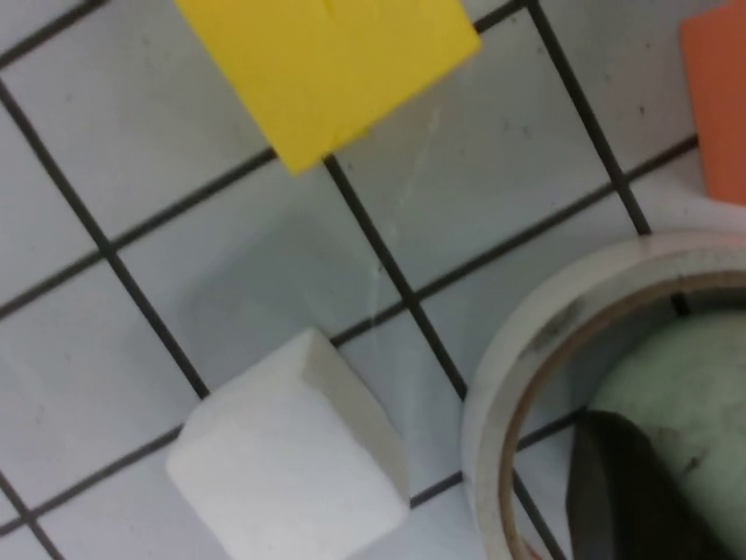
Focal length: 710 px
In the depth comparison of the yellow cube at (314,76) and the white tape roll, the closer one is the yellow cube.
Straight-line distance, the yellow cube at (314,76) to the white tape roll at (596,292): 6.8 cm.
